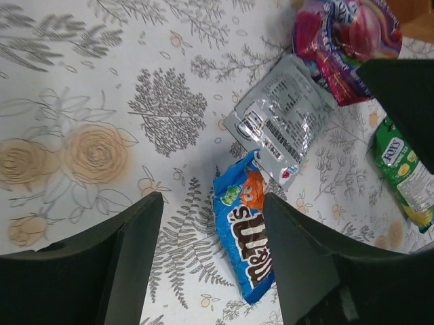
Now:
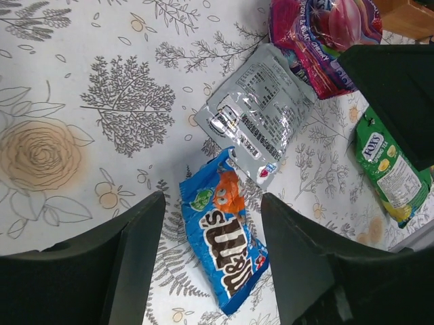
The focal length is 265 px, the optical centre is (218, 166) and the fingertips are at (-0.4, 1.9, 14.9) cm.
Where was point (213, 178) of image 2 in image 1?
[241, 177]
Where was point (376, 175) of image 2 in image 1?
[396, 179]
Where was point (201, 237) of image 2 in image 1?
[228, 230]
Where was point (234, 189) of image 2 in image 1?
[259, 187]
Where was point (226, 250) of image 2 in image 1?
[251, 243]
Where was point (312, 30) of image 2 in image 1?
[334, 41]
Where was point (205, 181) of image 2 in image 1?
[234, 179]
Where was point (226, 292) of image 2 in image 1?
[250, 283]
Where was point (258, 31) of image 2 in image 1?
[281, 43]
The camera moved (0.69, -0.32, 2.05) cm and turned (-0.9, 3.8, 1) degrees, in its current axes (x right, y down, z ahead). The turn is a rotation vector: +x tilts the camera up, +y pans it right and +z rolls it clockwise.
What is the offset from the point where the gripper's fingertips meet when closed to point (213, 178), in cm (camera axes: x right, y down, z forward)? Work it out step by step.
Match in image 1: (241, 177)
Lens distortion: small
Corrected for the turn = (241, 177) rotated by (0.9, -3.8, -1) degrees = (224, 173)
Disparity in x = 224 - 213 = 11 px
Pixels from centre = 224 - 218 = 6 px
Depth = (focal length * move right - pixels from centre * move ahead) / disparity = (265 * 0.69 - 6 * 2.05) / 11 = (182.85 - 12.3) / 11 = 170.55 / 11 = 15.5 cm
Right of the camera = (x - centre x) * depth / focal length = (213 - 218) * 15.5 / 265 = -0.3 cm
Down from the camera = (y - centre y) * depth / focal length = (178 - 166) * 15.5 / 265 = 0.7 cm
From the fingertips = (right, down, depth) - fingertips = (-0.3, 0.7, 15.5) - (-0.4, 1.9, 14.9) = (0.1, -1.2, 0.6) cm
Would closing now pinch that exact spot? maybe
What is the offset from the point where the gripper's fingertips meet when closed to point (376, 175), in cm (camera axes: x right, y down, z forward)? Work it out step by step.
Match in image 1: (396, 179)
Lens distortion: small
Corrected for the turn = (396, 179) rotated by (0.9, -3.8, -1) degrees = (372, 172)
Disparity in x = 372 - 376 = -4 px, too small to triangulate
Depth: about 31.9 cm
Right of the camera: about 19.3 cm
Down from the camera: about 1.2 cm
From the fingertips = (right, down, depth) - fingertips = (19.3, 1.2, 31.9) - (-0.4, 1.9, 14.9) = (19.7, -0.7, 17.0) cm
Would closing now pinch that exact spot? no
